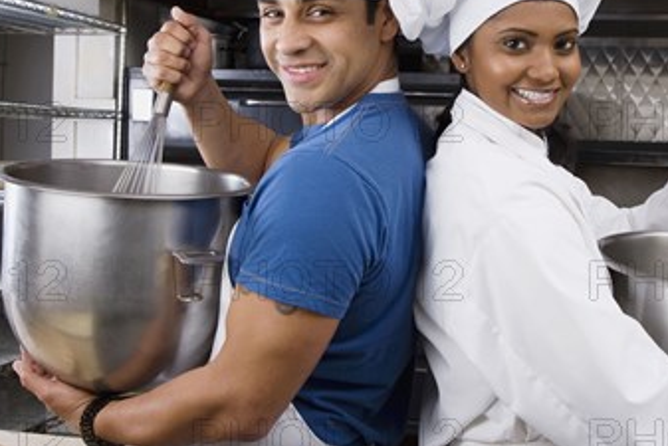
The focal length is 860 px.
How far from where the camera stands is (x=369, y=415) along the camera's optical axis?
113cm

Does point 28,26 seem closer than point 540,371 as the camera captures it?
No

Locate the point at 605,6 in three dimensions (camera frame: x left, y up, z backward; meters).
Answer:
(-1.01, 0.81, -3.13)

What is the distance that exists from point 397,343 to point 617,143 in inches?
93.9

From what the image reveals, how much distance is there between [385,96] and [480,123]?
14 centimetres

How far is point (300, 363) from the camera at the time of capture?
946 millimetres

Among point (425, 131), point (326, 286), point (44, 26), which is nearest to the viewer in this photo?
point (326, 286)

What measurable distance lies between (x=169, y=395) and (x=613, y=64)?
9.64 ft

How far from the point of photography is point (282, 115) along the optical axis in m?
2.85

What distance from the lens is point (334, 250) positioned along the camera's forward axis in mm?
918

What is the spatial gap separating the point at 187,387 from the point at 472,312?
0.33m

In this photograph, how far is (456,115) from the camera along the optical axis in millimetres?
1127

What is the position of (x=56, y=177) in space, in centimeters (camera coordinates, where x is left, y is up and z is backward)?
(34, 6, -109)

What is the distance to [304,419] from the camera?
1.08m

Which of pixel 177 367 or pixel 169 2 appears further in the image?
pixel 169 2

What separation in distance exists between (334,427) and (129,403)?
0.26 meters

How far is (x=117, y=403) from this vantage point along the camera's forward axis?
993 millimetres

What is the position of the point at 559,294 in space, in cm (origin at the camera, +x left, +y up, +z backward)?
(-24, -8, -92)

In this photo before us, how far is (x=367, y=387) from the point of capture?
110 centimetres

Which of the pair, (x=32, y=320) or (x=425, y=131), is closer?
(x=32, y=320)

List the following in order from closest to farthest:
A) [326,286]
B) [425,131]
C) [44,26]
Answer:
[326,286] < [425,131] < [44,26]

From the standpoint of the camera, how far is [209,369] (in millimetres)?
950

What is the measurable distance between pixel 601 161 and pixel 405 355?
7.33 ft
